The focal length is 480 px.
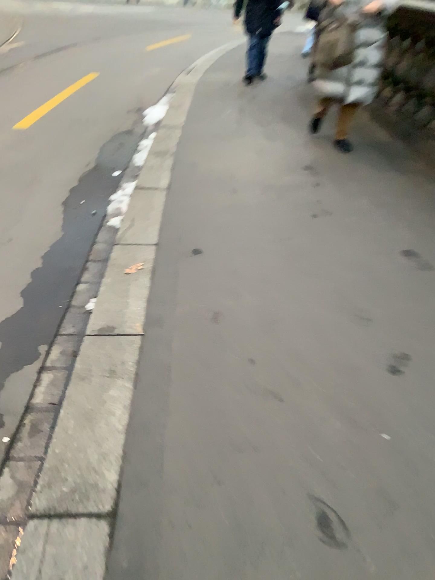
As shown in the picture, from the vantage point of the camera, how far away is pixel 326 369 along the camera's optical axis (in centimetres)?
185

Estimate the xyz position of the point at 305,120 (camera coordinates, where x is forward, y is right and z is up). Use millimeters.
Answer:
(4938, 922, 1690)

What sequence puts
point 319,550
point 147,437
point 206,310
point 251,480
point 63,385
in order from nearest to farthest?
1. point 319,550
2. point 251,480
3. point 147,437
4. point 63,385
5. point 206,310

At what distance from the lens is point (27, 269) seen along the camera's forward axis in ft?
8.61

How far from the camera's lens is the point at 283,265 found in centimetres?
251

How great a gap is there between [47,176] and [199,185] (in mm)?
1296

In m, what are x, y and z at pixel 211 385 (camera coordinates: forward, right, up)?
(1.78, -0.02, -0.38)

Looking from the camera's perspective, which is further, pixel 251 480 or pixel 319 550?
pixel 251 480

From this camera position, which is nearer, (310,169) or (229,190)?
(229,190)

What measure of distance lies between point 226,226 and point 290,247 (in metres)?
0.43

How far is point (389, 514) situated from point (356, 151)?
10.9ft

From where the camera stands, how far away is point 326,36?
11.6 feet

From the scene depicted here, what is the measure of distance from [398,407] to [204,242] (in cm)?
142

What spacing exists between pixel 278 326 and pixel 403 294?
0.66 meters

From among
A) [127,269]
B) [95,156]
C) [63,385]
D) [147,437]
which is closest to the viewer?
[147,437]

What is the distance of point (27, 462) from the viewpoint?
5.08ft

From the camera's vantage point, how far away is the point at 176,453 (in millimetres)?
1522

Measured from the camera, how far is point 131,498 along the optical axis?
1393 mm

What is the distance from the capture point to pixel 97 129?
194 inches

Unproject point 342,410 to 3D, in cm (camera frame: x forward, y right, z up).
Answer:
(167, 44, -44)

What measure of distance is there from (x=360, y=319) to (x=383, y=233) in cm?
91

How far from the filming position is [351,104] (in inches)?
155

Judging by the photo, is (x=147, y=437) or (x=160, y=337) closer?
(x=147, y=437)
